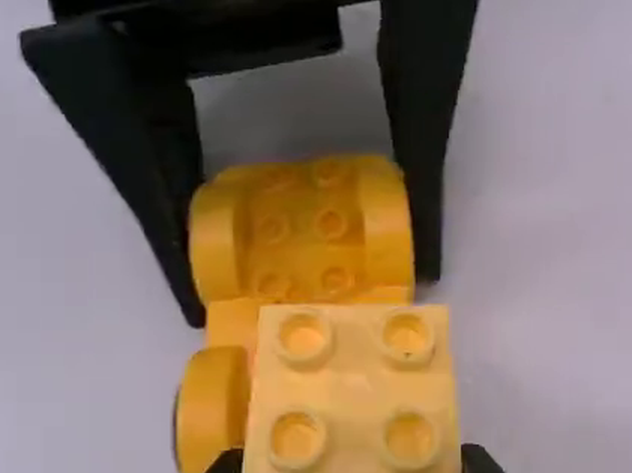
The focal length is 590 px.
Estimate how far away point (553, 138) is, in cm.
19.0
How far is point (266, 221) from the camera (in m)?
0.156
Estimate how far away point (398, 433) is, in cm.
8.8
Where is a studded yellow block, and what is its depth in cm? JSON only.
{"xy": [350, 467], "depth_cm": 8.5}
